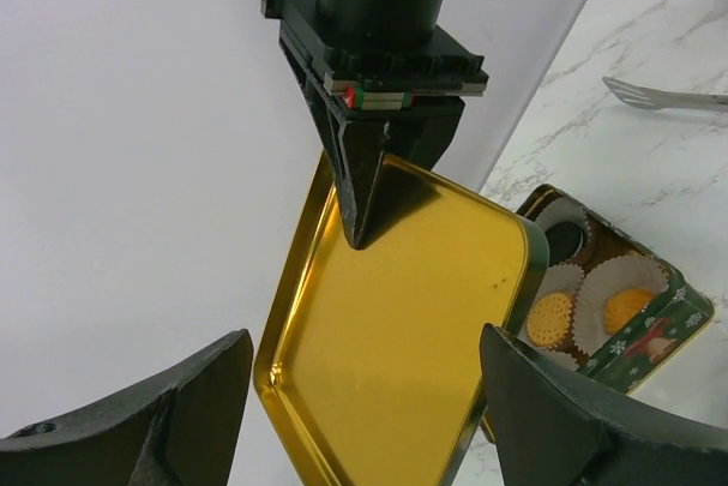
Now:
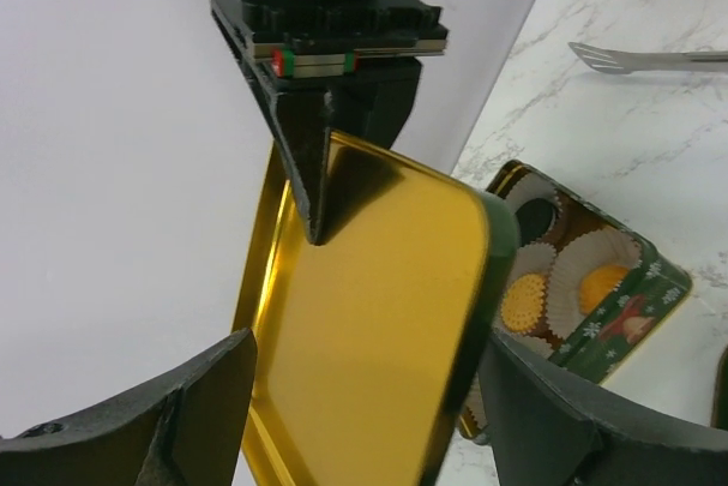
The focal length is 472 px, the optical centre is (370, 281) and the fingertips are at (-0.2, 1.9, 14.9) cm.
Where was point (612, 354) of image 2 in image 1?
[635, 371]
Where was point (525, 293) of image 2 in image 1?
[552, 310]
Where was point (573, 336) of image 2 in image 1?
[600, 352]
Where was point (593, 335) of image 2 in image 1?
[618, 352]
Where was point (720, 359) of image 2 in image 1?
out of view
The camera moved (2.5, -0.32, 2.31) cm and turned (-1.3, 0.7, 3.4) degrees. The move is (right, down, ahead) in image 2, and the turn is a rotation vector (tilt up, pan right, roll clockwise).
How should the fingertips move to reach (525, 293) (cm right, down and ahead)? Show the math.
Same point in image 1: (552, 310)
Lens distortion: small
With the camera's turn undone = (552, 310) rotated by (1.3, -0.7, -3.4) degrees = (546, 289)
Parallax in x = 546 - 525 = 21 px
Pixels from centre = 546 - 370 = 176 px
Depth = (focal length * move right - pixels from centre * move ahead) / parallax = (472 * 2.5 - 176 * 2.31) / 21 = (1180 - 406.56) / 21 = 773.44 / 21 = 36.8 cm
Right of the camera = (x - centre x) * depth / focal length = (525 - 370) * 36.8 / 472 = 12.1 cm
Down from the camera = (y - centre y) * depth / focal length = (293 - 281) * 36.8 / 472 = 0.9 cm
Offset = (right, down, depth) - fingertips = (12.1, 0.9, 36.8) - (-0.2, 1.9, 14.9) = (12.3, -1.0, 21.9) cm
Between the fingers? no
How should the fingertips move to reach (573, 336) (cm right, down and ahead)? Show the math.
Same point in image 1: (600, 352)
Lens distortion: small
With the camera's turn undone = (600, 352) rotated by (1.3, -0.7, -3.4) degrees = (596, 327)
Parallax in x = 596 - 573 = 23 px
Pixels from centre = 596 - 370 = 226 px
Depth = (focal length * move right - pixels from centre * move ahead) / parallax = (472 * 2.5 - 226 * 2.31) / 23 = (1180 - 522.06) / 23 = 657.94 / 23 = 28.6 cm
Right of the camera = (x - centre x) * depth / focal length = (573 - 370) * 28.6 / 472 = 12.3 cm
Down from the camera = (y - centre y) * depth / focal length = (336 - 281) * 28.6 / 472 = 3.3 cm
Offset = (right, down, depth) - fingertips = (12.3, 3.3, 28.6) - (-0.2, 1.9, 14.9) = (12.5, 1.4, 13.7) cm
Between the fingers? no
